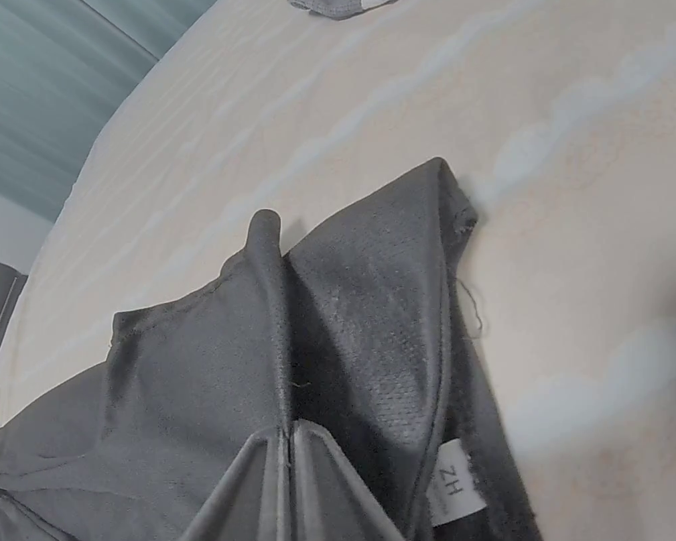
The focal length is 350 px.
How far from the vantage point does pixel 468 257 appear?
11.0 centimetres

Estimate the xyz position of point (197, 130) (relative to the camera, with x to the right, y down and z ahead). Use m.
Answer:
(-0.142, -0.144, 0.320)

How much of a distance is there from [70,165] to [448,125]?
7.166 ft

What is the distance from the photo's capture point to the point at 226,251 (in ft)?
0.633

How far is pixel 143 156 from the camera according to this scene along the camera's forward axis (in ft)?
1.400

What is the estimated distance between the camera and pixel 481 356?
0.322ft

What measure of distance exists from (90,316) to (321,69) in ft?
1.033

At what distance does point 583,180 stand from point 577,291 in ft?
0.118

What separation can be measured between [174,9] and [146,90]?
59.8cm

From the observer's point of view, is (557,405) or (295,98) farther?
(295,98)

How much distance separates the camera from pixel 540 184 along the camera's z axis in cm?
10.6

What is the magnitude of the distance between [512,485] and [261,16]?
0.516 metres

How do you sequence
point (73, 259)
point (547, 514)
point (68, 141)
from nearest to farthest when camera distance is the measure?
1. point (547, 514)
2. point (73, 259)
3. point (68, 141)

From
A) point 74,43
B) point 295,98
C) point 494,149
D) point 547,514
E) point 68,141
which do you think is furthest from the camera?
point 68,141

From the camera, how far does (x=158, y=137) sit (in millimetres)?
416

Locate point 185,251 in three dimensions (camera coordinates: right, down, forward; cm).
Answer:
(-10.5, -1.2, 22.4)

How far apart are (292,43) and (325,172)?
0.186 meters

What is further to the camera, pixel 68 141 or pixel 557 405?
pixel 68 141

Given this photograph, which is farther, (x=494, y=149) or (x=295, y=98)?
(x=295, y=98)

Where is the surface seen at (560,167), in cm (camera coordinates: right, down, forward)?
(7.4, -3.2, 10.4)

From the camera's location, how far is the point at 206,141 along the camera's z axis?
0.289 metres

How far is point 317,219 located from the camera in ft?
0.525

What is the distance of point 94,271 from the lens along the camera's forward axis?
344 mm
